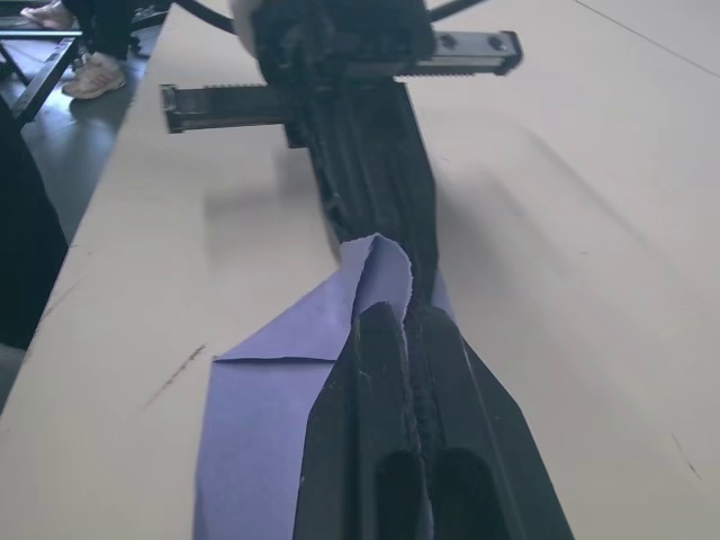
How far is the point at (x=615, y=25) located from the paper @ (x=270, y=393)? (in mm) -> 448 mm
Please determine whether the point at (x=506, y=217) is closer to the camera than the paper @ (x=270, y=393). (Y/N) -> N
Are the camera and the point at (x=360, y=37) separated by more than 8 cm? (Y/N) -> Y
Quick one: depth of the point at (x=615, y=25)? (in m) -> That's 0.388 m.
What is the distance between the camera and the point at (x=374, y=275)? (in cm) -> Around 12.1 cm.
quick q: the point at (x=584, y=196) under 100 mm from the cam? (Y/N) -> N
